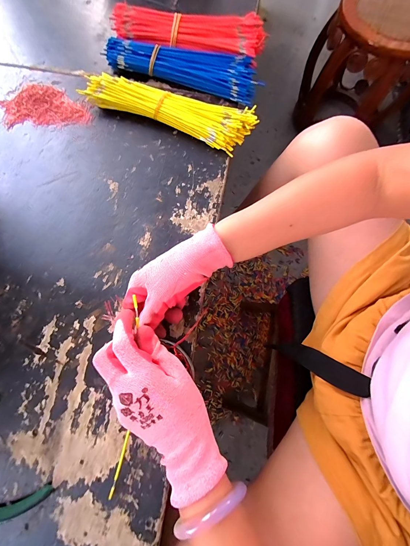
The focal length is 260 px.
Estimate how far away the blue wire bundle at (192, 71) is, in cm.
42.4
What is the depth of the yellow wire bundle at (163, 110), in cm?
40.2
